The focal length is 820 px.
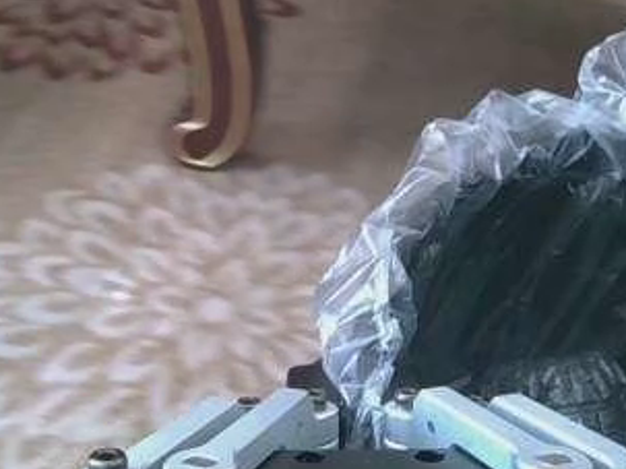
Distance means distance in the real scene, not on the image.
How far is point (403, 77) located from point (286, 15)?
0.207 meters

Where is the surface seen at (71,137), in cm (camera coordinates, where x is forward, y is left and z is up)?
(89.4, 26.7, 10.8)

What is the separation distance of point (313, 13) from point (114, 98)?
34.8 centimetres

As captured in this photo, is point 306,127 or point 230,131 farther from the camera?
point 306,127

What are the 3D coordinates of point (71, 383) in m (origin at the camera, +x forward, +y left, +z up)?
(0.661, 0.195, -0.119)

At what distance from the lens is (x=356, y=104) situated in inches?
39.34

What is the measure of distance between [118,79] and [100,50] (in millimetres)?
72

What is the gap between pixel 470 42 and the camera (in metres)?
1.147

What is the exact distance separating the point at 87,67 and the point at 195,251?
1.145ft

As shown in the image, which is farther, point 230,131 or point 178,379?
point 230,131

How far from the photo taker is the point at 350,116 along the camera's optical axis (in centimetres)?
97.8

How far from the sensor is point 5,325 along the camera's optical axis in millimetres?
695

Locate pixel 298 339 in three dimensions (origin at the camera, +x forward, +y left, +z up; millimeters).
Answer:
(718, 13, -91)

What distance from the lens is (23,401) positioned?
643 mm

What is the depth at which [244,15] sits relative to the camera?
2.479 feet

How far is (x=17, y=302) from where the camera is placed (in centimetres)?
71.4

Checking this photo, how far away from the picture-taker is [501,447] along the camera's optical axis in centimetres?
16.1

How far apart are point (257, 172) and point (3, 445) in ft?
1.283

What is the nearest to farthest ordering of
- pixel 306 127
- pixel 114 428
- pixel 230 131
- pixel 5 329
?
1. pixel 114 428
2. pixel 5 329
3. pixel 230 131
4. pixel 306 127

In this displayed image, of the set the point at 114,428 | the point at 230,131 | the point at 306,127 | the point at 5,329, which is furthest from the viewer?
the point at 306,127

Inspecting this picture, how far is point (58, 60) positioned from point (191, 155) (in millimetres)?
265

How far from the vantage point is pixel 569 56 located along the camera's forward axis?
1.148 metres

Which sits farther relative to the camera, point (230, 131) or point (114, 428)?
point (230, 131)
